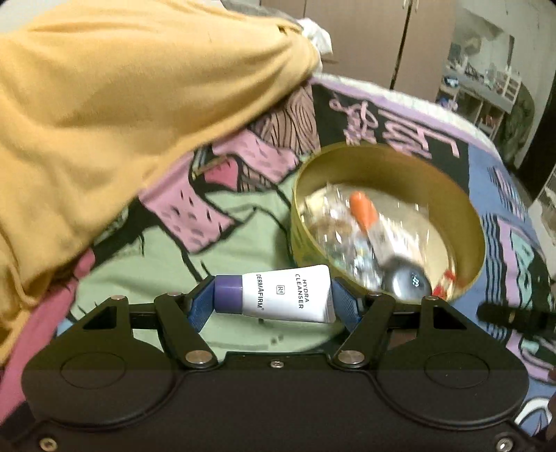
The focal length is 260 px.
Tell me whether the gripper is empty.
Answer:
No, it's holding a tube.
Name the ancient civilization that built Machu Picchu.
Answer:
The Inca civilization built Machu Picchu in the 15th century.
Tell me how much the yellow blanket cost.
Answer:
I can't tell what it cost from a photo.
what depth is the bed @ 167,243 at
I need it in centimetres.
Answer:
about 32.3 centimeters
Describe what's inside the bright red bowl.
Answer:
The bowl isn't red; it's a yellowish olive colour, with assorted small items inside.
